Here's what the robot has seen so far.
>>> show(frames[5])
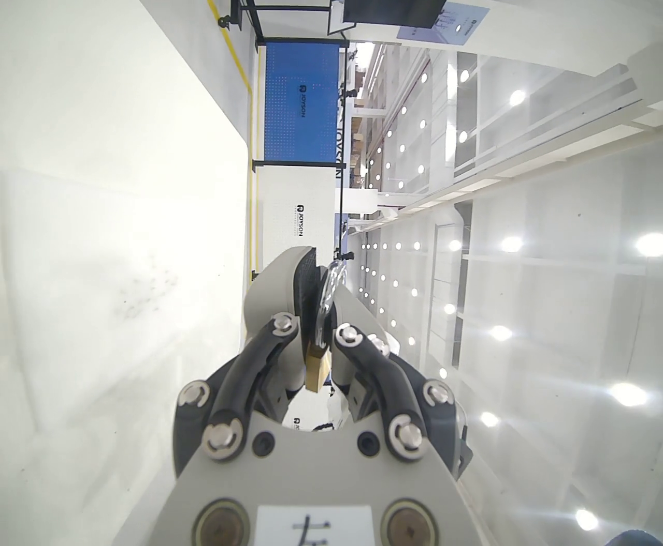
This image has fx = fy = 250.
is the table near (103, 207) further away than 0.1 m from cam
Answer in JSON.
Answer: {"result": true}
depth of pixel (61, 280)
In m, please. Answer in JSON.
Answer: {"result_m": 0.19}
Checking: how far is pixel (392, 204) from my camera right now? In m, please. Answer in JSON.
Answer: {"result_m": 7.78}
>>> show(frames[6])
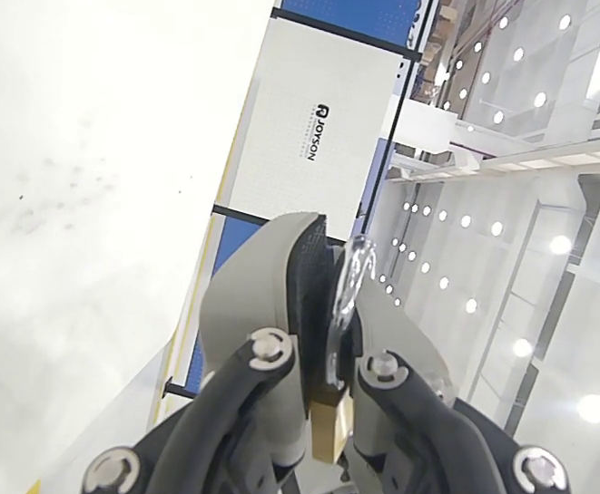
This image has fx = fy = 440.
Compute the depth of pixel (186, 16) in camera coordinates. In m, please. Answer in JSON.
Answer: {"result_m": 0.37}
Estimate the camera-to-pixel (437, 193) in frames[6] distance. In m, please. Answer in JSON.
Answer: {"result_m": 8.82}
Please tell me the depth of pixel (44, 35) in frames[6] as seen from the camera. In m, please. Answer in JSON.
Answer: {"result_m": 0.22}
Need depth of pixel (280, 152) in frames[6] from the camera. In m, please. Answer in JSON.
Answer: {"result_m": 3.10}
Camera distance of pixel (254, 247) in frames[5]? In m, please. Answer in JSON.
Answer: {"result_m": 3.15}
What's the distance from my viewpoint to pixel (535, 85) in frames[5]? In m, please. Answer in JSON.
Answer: {"result_m": 4.74}
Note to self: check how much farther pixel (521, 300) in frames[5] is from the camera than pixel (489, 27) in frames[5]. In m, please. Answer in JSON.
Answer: {"result_m": 3.46}
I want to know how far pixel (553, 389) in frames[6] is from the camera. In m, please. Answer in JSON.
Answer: {"result_m": 6.63}
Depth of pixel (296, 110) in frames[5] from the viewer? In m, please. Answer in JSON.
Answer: {"result_m": 2.90}
